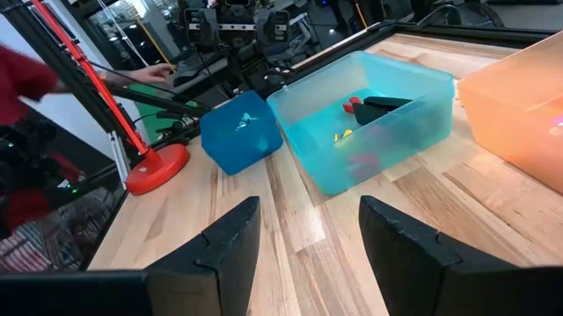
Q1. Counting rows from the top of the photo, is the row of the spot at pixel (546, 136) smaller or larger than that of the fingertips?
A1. The row number is smaller for the spot at pixel (546, 136).

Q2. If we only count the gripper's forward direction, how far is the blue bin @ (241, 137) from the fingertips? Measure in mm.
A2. Around 341 millimeters to go.

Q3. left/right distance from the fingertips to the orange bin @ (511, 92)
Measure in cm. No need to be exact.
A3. Just about 23 centimeters right.

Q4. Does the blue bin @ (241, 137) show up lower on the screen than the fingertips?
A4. No.

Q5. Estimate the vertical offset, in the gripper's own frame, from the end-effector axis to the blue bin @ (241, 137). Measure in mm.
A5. Shift 72 millimeters down.

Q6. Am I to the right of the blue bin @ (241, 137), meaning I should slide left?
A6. yes

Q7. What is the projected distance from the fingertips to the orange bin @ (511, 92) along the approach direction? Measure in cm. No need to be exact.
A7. Something like 21 centimeters.

